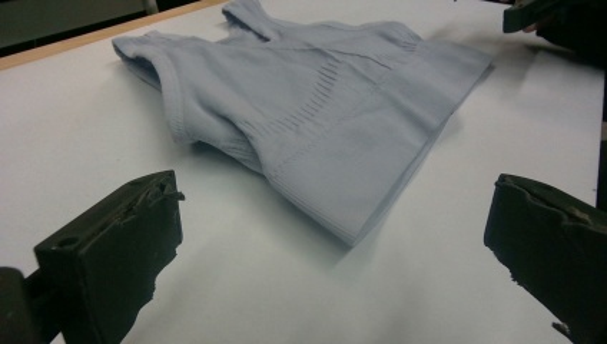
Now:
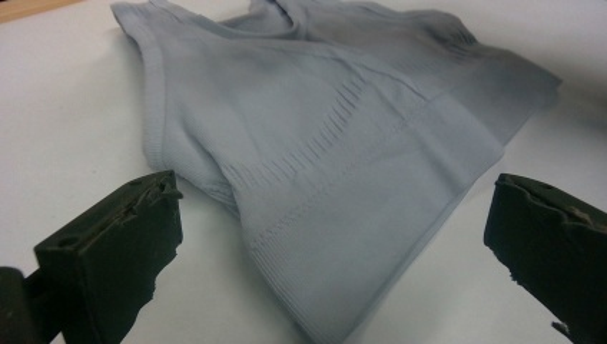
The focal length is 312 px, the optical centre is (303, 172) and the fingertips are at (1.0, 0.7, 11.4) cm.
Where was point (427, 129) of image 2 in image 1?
[396, 89]
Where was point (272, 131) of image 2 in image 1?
[272, 101]
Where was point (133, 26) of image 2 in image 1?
[137, 48]
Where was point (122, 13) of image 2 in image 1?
[123, 44]
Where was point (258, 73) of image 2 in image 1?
[252, 65]
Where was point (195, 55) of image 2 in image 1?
[197, 56]
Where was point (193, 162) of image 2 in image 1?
[212, 125]
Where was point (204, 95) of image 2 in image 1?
[211, 80]
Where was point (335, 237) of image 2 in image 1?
[338, 169]
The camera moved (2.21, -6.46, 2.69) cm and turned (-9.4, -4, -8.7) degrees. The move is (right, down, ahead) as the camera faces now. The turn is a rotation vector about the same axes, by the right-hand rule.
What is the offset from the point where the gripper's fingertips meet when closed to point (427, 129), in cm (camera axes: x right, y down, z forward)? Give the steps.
Match in image 1: (396, 89)
Lens distortion: small
Corrected for the turn = (396, 89) rotated by (9.4, 4, 8.7) degrees = (443, 47)
Parallax in y = 47 − 129 = -82 px
Pixels from centre = 47 − 172 = -125 px
Depth = (focal length × move down − pixels from centre × move ahead) / parallax = (312 × (-6.46) − (-125) × 2.69) / (-82) = (-2015.52 − (-336.25)) / (-82) = -1679.27 / (-82) = 20.5 cm
Right of the camera = (x − centre x) × depth / focal length = (427 − 303) × 20.5 / 312 = 8.1 cm
Down from the camera = (y − centre y) × depth / focal length = (129 − 172) × 20.5 / 312 = -2.8 cm
Offset = (right, down, depth) − fingertips = (8.1, -2.8, 20.5) − (1.0, 0.7, 11.4) = (7.1, -3.5, 9.1) cm
Between the fingers? no
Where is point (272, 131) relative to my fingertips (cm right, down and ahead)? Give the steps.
Match in image 1: (272, 101)
Lens distortion: small
Corrected for the turn = (272, 101) rotated by (9.4, 4, 8.7) degrees = (308, 43)
Parallax in y = 43 − 131 = -88 px
Pixels from centre = 43 − 172 = -129 px
Depth = (focal length × move down − pixels from centre × move ahead) / parallax = (312 × (-6.46) − (-129) × 2.69) / (-88) = (-2015.52 − (-347.01)) / (-88) = -1668.51 / (-88) = 19.0 cm
Right of the camera = (x − centre x) × depth / focal length = (272 − 303) × 19.0 / 312 = -1.9 cm
Down from the camera = (y − centre y) × depth / focal length = (131 − 172) × 19.0 / 312 = -2.5 cm
Offset = (right, down, depth) − fingertips = (-1.9, -2.5, 19.0) − (1.0, 0.7, 11.4) = (-2.9, -3.2, 7.6) cm
Between the fingers? no
